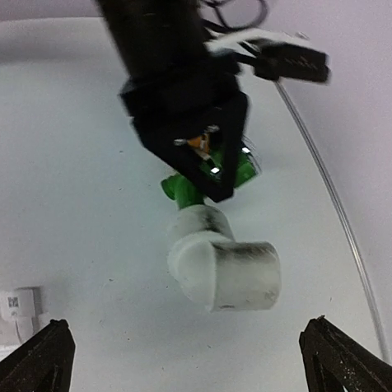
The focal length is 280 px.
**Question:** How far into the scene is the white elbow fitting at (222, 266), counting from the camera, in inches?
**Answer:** about 5.0in

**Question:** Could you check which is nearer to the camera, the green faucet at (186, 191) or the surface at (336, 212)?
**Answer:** the green faucet at (186, 191)

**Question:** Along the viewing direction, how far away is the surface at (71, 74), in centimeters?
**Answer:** about 40.1cm

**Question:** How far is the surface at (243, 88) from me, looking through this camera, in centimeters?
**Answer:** about 54.2cm

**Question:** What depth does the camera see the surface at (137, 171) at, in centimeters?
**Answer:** about 37.5cm

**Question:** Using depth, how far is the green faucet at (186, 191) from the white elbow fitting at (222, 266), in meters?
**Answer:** about 0.091m

